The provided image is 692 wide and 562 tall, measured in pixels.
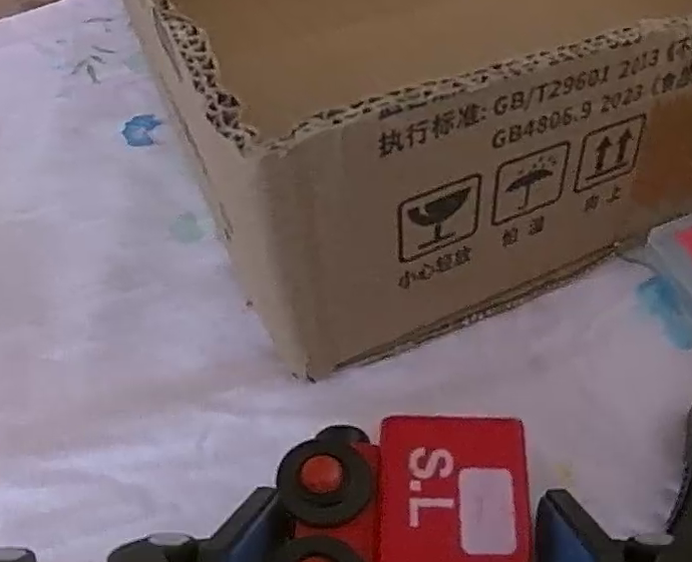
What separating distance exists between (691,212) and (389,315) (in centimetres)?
10.3

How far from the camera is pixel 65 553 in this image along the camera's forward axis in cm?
15.6

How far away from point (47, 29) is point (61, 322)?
180mm

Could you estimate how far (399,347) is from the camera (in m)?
0.19

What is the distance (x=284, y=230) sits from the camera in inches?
5.57

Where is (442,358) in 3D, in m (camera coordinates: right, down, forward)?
(0.024, 0.019, 0.187)

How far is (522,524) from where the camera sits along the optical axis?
0.13 m

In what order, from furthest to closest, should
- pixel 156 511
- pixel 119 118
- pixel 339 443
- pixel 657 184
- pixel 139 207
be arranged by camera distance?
pixel 119 118
pixel 139 207
pixel 657 184
pixel 156 511
pixel 339 443

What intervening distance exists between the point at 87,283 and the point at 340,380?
0.08 m

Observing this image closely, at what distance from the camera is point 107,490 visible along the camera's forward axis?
0.545 ft

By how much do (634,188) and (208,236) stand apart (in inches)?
4.81

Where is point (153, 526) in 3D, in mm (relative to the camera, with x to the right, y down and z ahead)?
(-45, 55, 161)

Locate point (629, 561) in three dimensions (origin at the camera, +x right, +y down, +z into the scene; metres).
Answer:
(0.042, 0.042, 0.100)

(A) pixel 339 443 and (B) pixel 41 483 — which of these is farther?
(B) pixel 41 483

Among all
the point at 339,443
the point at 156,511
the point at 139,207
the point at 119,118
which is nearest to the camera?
the point at 339,443

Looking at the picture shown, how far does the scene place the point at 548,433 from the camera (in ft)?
0.56

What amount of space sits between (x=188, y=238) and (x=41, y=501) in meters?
0.09

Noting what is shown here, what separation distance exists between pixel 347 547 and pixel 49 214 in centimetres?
16.0

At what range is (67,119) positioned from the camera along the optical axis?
0.27m

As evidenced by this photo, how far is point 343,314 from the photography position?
0.549ft

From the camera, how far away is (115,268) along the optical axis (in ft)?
0.70

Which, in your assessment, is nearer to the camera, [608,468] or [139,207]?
[608,468]

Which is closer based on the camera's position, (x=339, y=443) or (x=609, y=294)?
(x=339, y=443)
